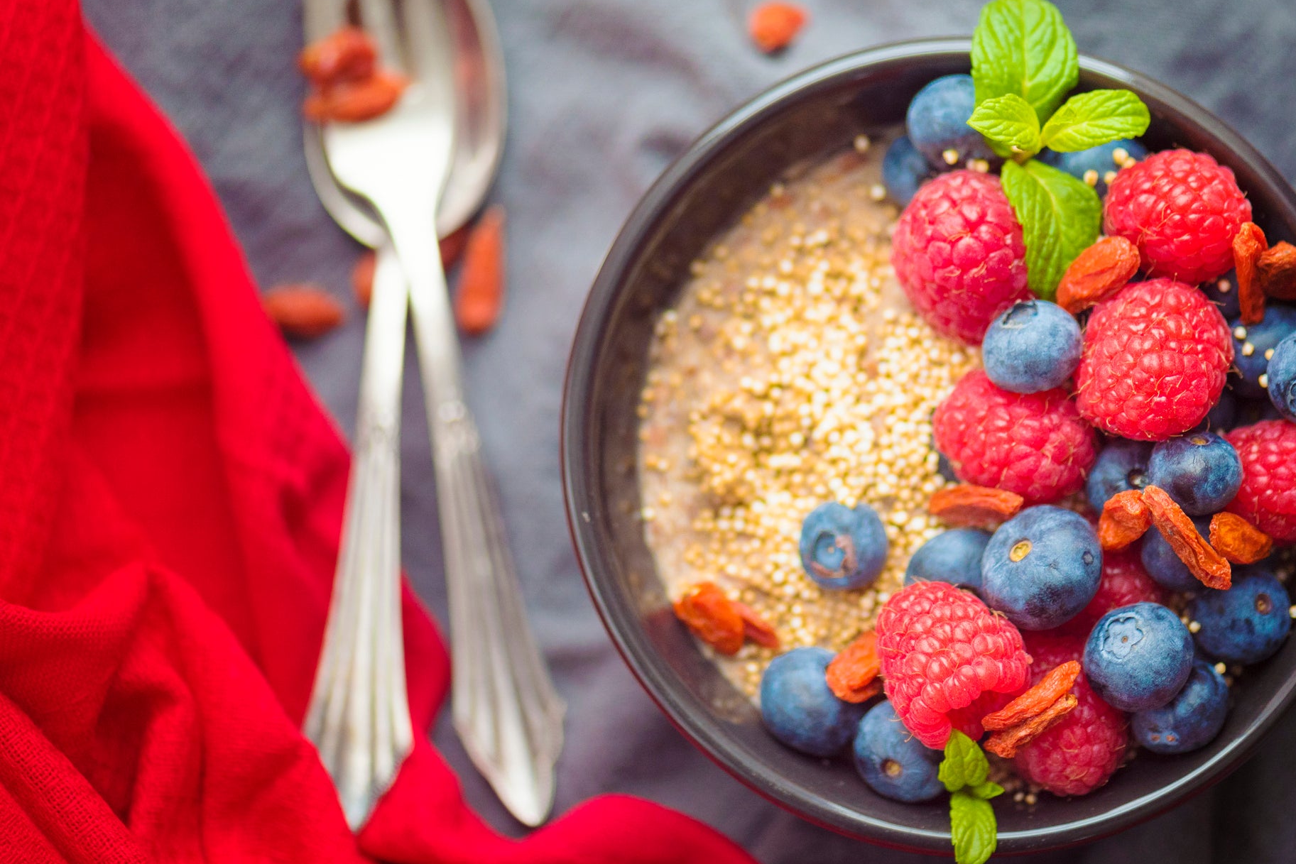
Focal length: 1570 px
The true width of the blueberry at (1042, 567) is 0.018 m.
Of the fork handle at (477, 563) and the raspberry at (946, 661), the one sitting further away is the fork handle.
To fit around the dark ceramic bowl at (617, 502), the fingers should spread 0.127 m.
Measured in 3D, the distance from the dark ceramic bowl at (617, 502) to the fork handle at (477, 563) is 0.046 m.
The camera's distance to the mint sprig at (1043, 121) comes out to 0.239 m.
The physical width of the raspberry at (946, 661) comes out to 0.023 m.
